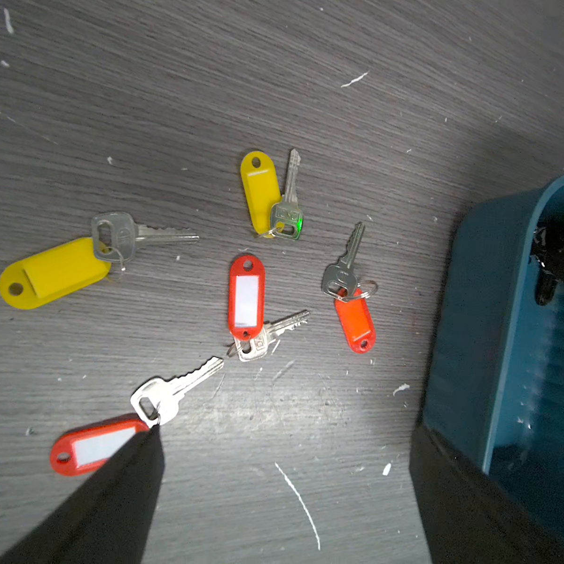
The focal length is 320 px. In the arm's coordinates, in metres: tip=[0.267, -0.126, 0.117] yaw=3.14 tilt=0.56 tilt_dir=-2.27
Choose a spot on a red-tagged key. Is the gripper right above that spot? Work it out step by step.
Red-tagged key: pixel (249, 273)
Where the gripper would land: (214, 353)
Gap right in the picture ≈ 0.021 m
Gap up in the picture ≈ 0.046 m
Picture right, in the arm's axes = (cos(yaw), sin(yaw)) = (cos(3.14), sin(3.14)) = (-1.000, 0.002)
Picture up, in the arm's axes = (-sin(yaw), cos(yaw)) = (-0.002, -1.000)
Move = gap right × picture right + gap up × picture up = 0.021 × (-1.000, 0.002) + 0.046 × (-0.002, -1.000) = (-0.021, -0.046) m
Goal = tip + move = (0.267, -0.126) + (-0.021, -0.046) = (0.246, -0.172) m
Distance to move = √((-0.021)² + (-0.046)²) = 0.051 m
Lined up (within 0.02 m)? 0.051 ≥ 0.02, so no
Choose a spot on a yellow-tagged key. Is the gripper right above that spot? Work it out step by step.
Yellow-tagged key: pixel (54, 273)
Where the gripper would land: (214, 353)
Gap right in the picture ≈ -0.080 m
Gap up in the picture ≈ 0.048 m
Picture right, in the arm's axes = (cos(yaw), sin(yaw)) = (cos(3.14), sin(3.14)) = (-1.000, 0.002)
Picture up, in the arm's axes = (-sin(yaw), cos(yaw)) = (-0.002, -1.000)
Move = gap right × picture right + gap up × picture up = -0.080 × (-1.000, 0.002) + 0.048 × (-0.002, -1.000) = (0.080, -0.048) m
Goal = tip + move = (0.267, -0.126) + (0.080, -0.048) = (0.347, -0.174) m
Distance to move = √(0.080² + (-0.048)²) = 0.093 m
Lined up (within 0.02 m)? 0.093 ≥ 0.02, so no
